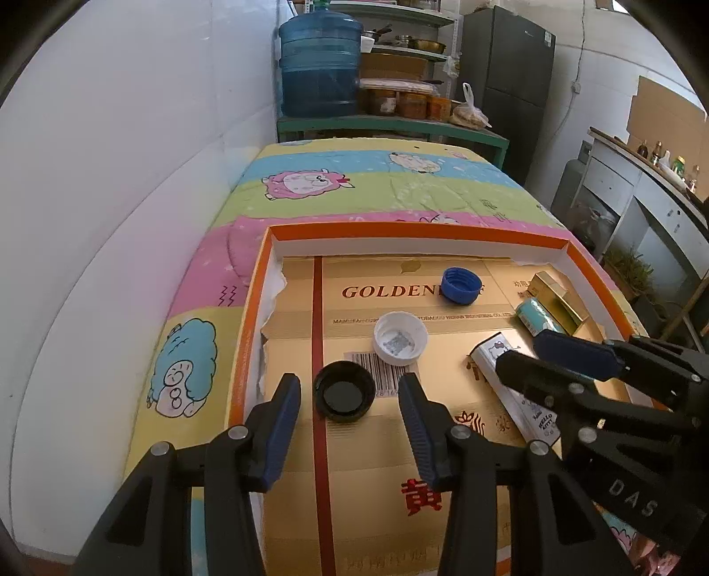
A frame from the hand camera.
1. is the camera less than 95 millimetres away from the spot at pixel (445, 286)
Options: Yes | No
No
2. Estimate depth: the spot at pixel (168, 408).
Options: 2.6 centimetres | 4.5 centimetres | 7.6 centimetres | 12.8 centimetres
12.8 centimetres
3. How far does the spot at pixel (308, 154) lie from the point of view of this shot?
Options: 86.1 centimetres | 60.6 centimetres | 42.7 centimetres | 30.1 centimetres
42.7 centimetres
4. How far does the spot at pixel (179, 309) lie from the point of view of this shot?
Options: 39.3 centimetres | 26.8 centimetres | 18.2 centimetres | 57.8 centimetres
18.2 centimetres
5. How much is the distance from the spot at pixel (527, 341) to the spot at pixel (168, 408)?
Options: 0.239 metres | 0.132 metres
0.239 metres
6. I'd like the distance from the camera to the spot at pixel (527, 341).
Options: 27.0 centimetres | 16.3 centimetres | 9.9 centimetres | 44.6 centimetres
16.3 centimetres
